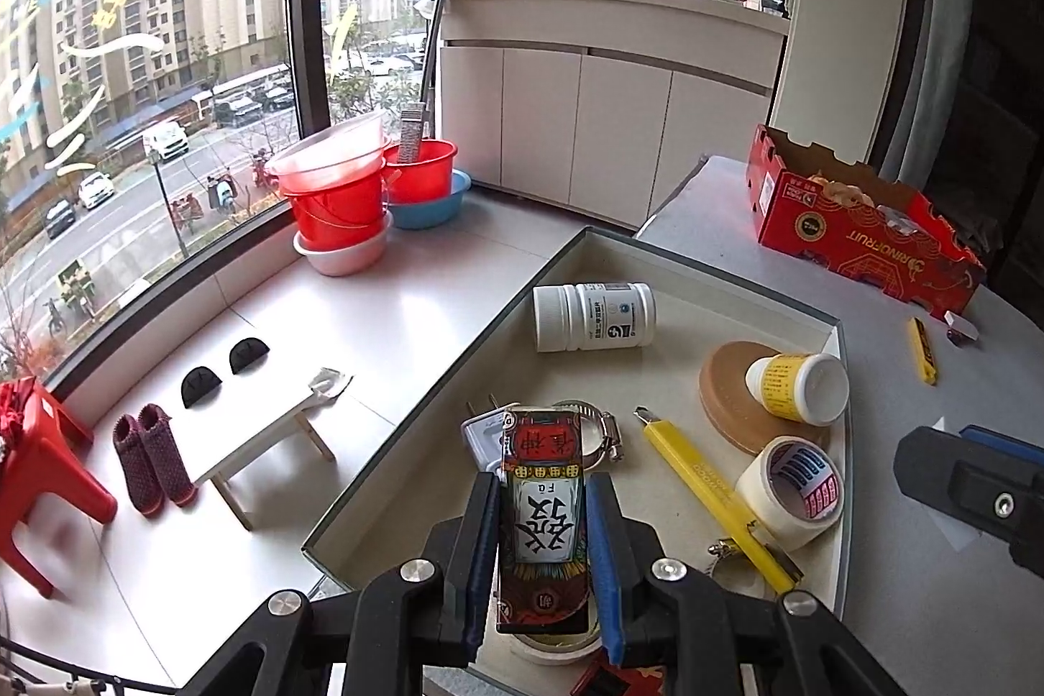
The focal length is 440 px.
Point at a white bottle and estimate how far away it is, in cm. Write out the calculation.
Position in the image: (573, 315)
Opposite edges: (536, 319), (655, 312)
Span in the image = √((655 - 536)² + (319 - 312)²) = 119 px
Physical span ≈ 6.8 cm
Distance from the camera = focal length × physical span / span in the image = 440 × 6.8 / 119 = 25.1 cm
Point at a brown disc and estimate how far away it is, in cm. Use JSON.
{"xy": [733, 412], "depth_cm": 21.8}
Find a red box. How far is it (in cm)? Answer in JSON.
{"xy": [909, 253], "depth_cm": 33.1}
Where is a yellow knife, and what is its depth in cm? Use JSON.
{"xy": [729, 509], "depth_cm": 17.7}
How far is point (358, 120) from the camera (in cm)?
104.8
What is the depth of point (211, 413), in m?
0.625
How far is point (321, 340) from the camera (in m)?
1.038
